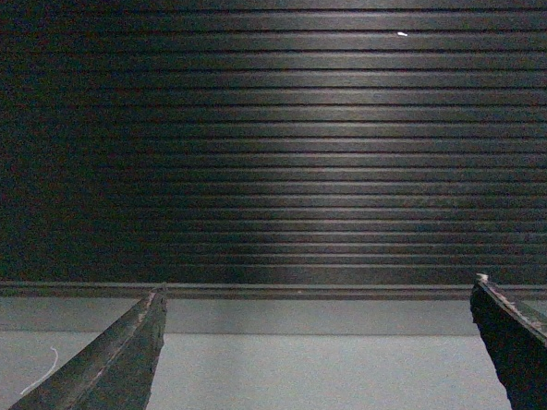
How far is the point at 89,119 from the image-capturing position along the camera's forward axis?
0.515 m

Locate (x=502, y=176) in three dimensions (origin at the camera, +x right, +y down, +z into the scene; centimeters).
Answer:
(33.3, -4.1, 53.2)

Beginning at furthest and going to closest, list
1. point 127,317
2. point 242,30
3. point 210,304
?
point 210,304 > point 242,30 > point 127,317

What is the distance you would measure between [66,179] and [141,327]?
1.816 feet

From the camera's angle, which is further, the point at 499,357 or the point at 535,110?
the point at 535,110

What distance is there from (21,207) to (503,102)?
28.11 inches

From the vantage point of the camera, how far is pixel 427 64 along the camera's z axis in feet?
1.543

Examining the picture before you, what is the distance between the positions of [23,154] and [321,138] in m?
0.428

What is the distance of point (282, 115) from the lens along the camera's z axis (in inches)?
19.86

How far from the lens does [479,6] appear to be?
0.442m

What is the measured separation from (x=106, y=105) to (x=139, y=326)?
1.615 ft

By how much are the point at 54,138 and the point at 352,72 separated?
1.381 ft

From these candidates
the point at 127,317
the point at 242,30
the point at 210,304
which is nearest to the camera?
the point at 127,317

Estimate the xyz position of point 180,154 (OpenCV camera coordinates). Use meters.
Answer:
(-0.132, -0.072, 0.535)

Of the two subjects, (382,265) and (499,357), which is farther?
(382,265)

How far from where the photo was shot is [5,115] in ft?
1.693

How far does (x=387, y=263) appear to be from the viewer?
1.999 ft

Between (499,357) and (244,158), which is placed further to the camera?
(244,158)

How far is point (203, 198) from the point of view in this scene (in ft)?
1.849

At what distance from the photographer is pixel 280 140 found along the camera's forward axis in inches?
20.55

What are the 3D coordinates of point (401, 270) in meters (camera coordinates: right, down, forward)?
(0.215, 0.110, 0.614)

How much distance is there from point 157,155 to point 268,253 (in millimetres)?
230

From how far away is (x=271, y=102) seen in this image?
19.58 inches
